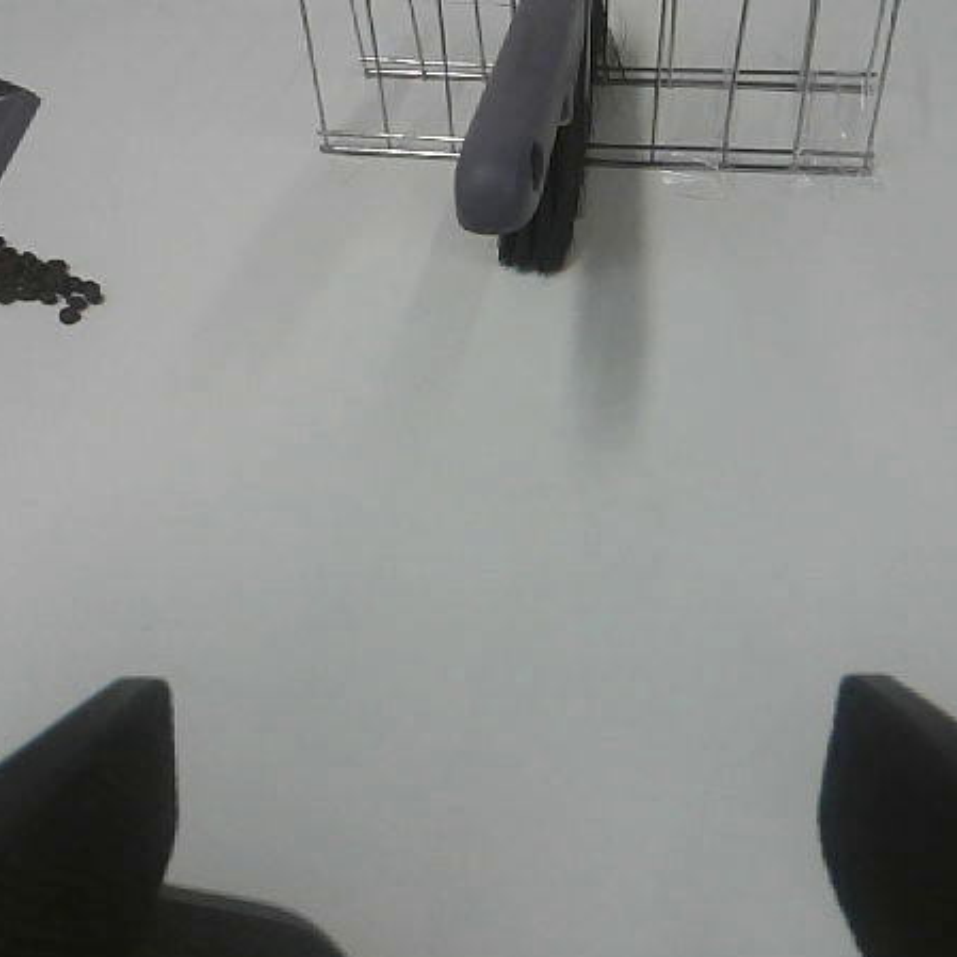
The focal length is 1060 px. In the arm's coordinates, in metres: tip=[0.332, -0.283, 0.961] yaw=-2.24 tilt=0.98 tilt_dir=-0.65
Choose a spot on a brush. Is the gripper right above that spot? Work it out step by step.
Brush: at (527, 118)
Spot straight below the gripper: below the image
Offset right in the image: about 0.012 m
Offset up in the image: about 0.266 m
Image right, in the arm's axes = (cos(yaw), sin(yaw)) = (cos(-2.24), sin(-2.24)) = (-0.620, -0.784)
Image up, in the arm's axes = (-sin(yaw), cos(yaw)) = (0.784, -0.620)
Move = offset right * image right + offset up * image up = 0.012 * (-0.620, -0.784) + 0.266 * (0.784, -0.620) = (0.201, -0.174) m
Goal = tip + move = (0.332, -0.283) + (0.201, -0.174) = (0.533, -0.457) m
Length of the move = sqrt(0.201^2 + (-0.174)^2) = 0.266 m
Lined up (within 0.02 m)? 0.266 >= 0.02, so no
